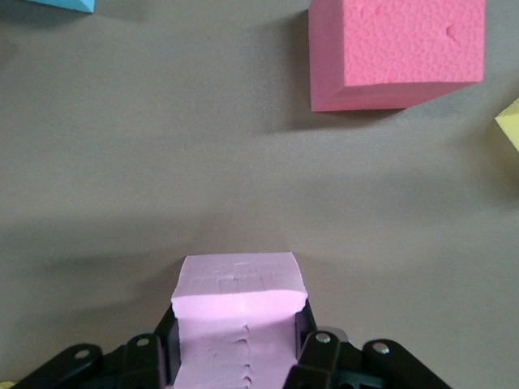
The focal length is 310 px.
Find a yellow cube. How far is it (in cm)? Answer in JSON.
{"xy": [507, 119], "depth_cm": 18.6}
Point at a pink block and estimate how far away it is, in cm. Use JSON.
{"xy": [237, 303], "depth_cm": 13.4}
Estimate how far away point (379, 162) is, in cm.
19.0
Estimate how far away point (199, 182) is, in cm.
18.4
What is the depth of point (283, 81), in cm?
18.0
